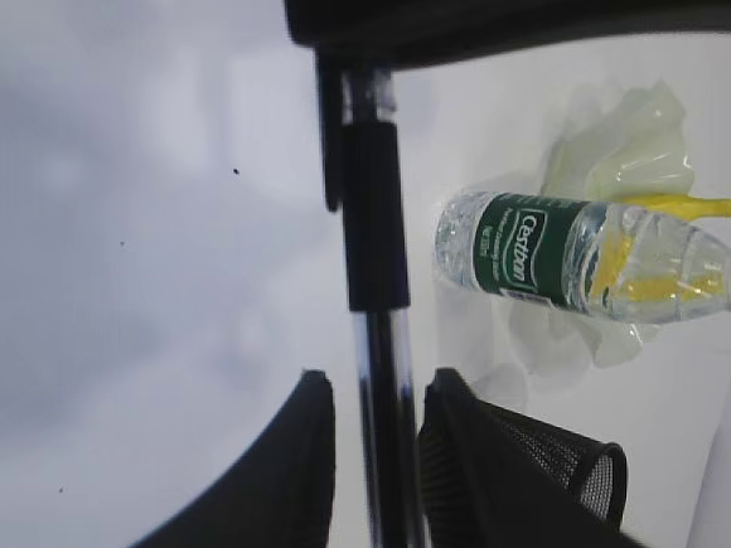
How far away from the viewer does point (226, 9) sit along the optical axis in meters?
0.251

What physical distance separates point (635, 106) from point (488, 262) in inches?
9.19

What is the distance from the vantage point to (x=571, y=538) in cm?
6.7

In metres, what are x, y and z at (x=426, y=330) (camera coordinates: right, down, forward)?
(0.038, 0.035, 0.385)

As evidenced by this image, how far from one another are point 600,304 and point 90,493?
0.244m

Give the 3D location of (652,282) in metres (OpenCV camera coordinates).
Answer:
(0.140, 0.004, 0.300)

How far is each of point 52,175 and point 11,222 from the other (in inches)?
0.79

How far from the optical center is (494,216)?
0.353 metres

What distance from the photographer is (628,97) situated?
47.3 centimetres

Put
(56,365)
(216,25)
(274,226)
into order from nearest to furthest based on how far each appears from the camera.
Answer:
(56,365) < (216,25) < (274,226)

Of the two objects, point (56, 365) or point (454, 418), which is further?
point (56, 365)

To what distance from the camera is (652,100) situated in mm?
489

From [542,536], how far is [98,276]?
19.9 cm

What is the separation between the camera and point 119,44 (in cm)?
22.2

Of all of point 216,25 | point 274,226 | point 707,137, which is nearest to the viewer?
point 216,25

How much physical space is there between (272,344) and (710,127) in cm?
77.1

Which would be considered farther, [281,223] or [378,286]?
[281,223]

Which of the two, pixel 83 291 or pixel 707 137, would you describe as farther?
pixel 707 137

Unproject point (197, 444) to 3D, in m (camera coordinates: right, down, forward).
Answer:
(-0.071, 0.072, 0.269)

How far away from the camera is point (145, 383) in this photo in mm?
247

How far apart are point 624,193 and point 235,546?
0.554m

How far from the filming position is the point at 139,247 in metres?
0.237

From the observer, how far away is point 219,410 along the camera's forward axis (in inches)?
10.82
